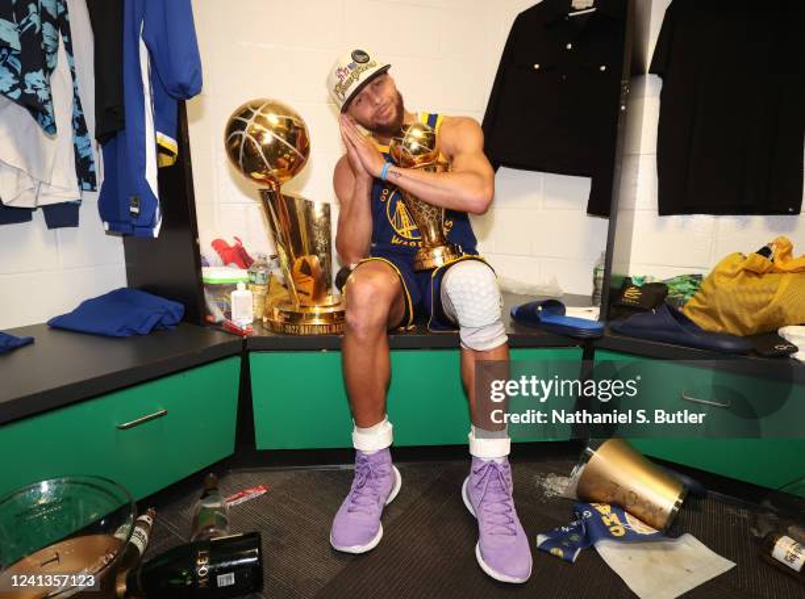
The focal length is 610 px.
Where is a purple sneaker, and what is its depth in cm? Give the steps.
Pixel: (497, 522)
Edges: (479, 459), (512, 581)
Apparent size = sqrt((512 - 479)**2 + (581 - 459)**2) = 126 px
Physical size ~ 27.3 cm
Distance from the camera = focal length * physical size / apparent size = 610 * 27.3 / 126 = 132.2 cm
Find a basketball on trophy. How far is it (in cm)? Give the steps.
Pixel: (267, 141)
Edges: (233, 112), (300, 170)
Apparent size = sqrt((300 - 233)**2 + (170 - 112)**2) = 89 px
Physical size ~ 22.2 cm
Distance from the camera = focal length * physical size / apparent size = 610 * 22.2 / 89 = 152.2 cm
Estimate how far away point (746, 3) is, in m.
1.75
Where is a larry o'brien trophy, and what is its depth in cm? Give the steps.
Pixel: (287, 217)
Edges: (258, 101), (318, 332)
Apparent size = sqrt((318 - 258)**2 + (332 - 101)**2) = 239 px
Physical size ~ 63.1 cm
Distance from the camera = focal length * physical size / apparent size = 610 * 63.1 / 239 = 161.1 cm
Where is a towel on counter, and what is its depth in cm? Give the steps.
Pixel: (121, 314)
Edges: (48, 321), (183, 309)
Apparent size = sqrt((183 - 48)**2 + (321 - 309)**2) = 136 px
Physical size ~ 36.4 cm
Distance from the camera = focal length * physical size / apparent size = 610 * 36.4 / 136 = 163.3 cm
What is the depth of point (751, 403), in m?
1.45
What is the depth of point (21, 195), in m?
1.52
